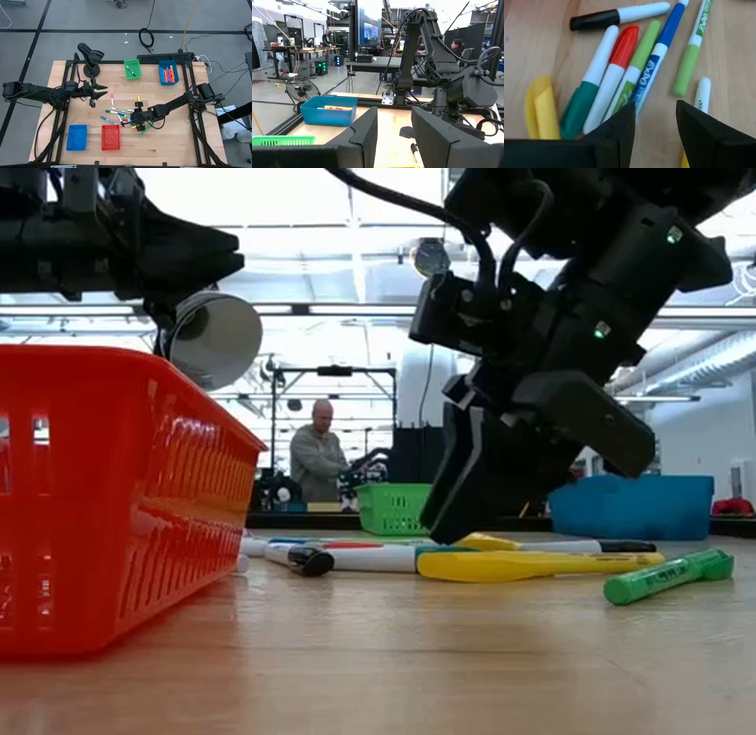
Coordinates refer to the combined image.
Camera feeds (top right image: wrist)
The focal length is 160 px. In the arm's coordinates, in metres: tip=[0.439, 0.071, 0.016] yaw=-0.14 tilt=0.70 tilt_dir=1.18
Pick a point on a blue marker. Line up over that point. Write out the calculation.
Blue marker: pixel (640, 98)
Spot straight below the gripper: (647, 109)
Gap right in the picture ≈ -0.006 m
Gap up in the picture ≈ 0.007 m
Picture right, in the arm's axes = (cos(yaw), sin(yaw)) = (cos(-0.14), sin(-0.14)) = (0.990, -0.140)
Picture up, in the arm's axes = (-sin(yaw), cos(yaw)) = (0.140, 0.990)
Move = gap right × picture right + gap up × picture up = -0.006 × (0.990, -0.140) + 0.007 × (0.140, 0.990) = (-0.005, 0.008) m
Goal = tip + move = (0.439, 0.071) + (-0.005, 0.008) = (0.434, 0.079) m
Length of the move = √((-0.005)² + 0.008²) = 0.009 m
Lined up before moving (within 0.02 m)? 0.009 < 0.02, so yes
